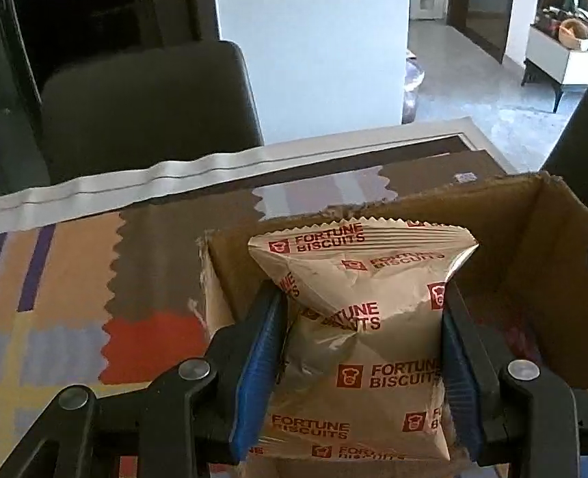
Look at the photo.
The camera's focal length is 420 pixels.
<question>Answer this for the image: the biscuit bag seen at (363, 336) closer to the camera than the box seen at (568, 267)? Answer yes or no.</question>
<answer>yes</answer>
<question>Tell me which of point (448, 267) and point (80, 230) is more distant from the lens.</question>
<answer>point (80, 230)</answer>
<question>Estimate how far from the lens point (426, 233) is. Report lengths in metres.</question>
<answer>0.123m</answer>
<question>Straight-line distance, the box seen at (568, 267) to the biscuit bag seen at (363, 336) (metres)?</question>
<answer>0.223m</answer>
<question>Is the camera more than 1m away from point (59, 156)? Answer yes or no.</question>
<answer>no</answer>
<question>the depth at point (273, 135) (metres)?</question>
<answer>1.419m</answer>
